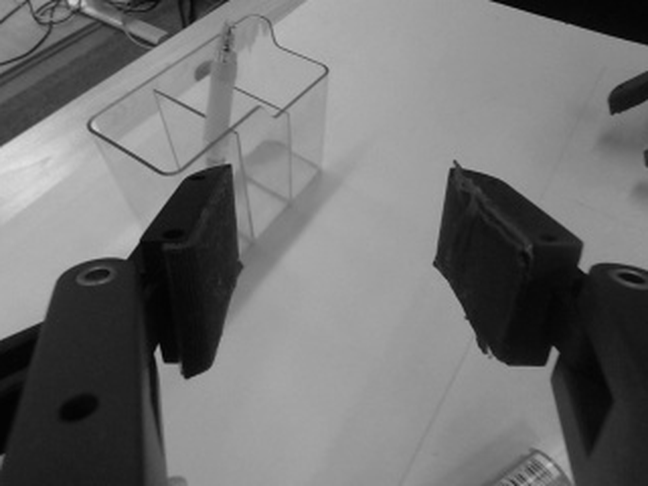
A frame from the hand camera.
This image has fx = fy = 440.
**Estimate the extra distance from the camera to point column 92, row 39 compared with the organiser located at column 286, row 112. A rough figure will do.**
1297 millimeters

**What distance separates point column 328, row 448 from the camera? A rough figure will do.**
222 millimeters

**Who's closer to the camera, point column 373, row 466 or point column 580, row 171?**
point column 373, row 466

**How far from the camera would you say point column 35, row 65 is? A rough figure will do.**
1436 millimeters

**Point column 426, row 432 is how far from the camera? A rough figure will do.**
227 millimeters

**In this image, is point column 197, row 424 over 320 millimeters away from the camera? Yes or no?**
no

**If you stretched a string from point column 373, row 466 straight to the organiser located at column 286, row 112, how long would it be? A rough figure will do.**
189 millimeters

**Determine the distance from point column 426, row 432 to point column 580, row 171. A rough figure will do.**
237 millimeters

